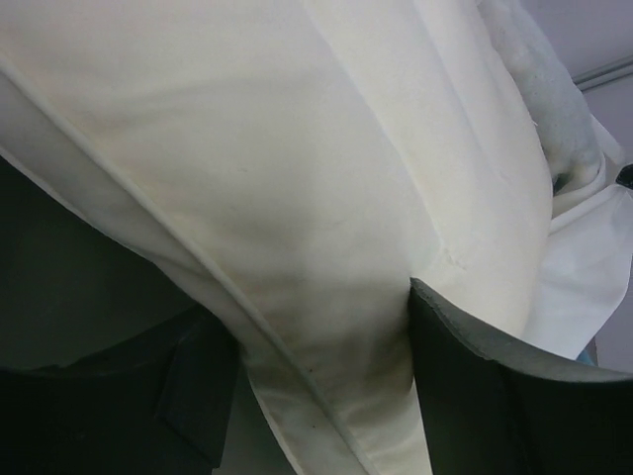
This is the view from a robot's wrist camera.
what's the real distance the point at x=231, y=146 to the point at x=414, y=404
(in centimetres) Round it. 11 cm
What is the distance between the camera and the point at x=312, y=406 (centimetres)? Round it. 12 cm
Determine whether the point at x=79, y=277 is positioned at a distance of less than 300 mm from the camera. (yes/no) yes
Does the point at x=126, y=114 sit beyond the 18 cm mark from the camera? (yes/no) no
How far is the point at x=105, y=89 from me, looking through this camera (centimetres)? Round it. 9 cm
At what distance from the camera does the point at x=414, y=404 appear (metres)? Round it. 0.13 m
